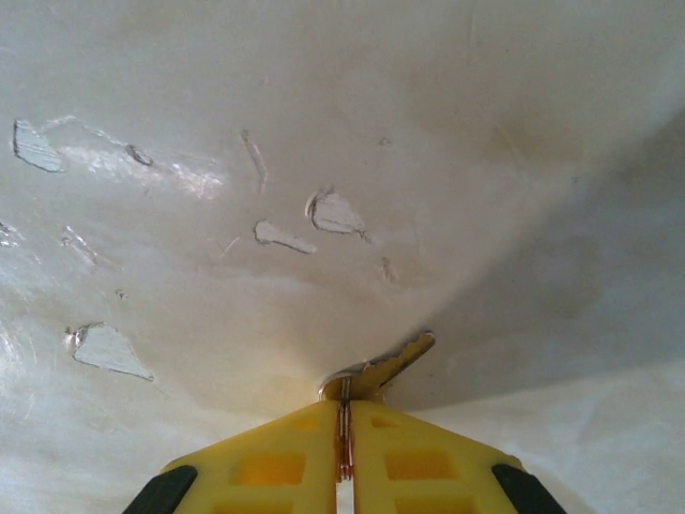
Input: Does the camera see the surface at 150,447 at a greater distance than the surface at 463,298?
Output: yes
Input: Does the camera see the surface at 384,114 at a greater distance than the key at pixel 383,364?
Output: no
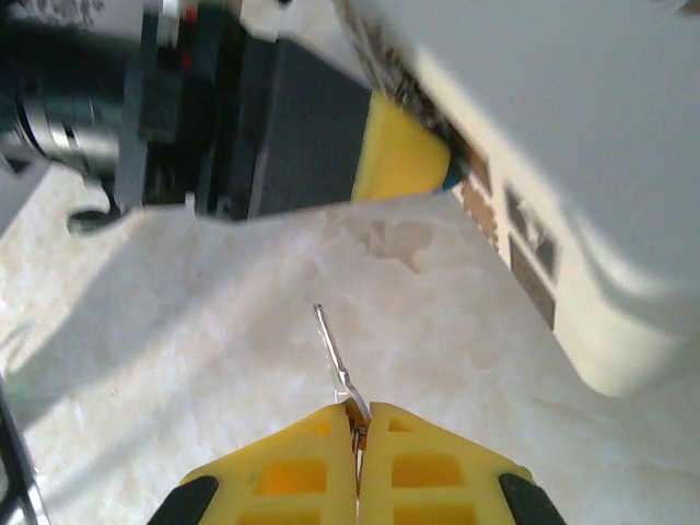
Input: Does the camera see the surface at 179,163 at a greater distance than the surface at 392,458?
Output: yes
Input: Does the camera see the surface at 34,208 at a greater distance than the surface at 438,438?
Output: yes
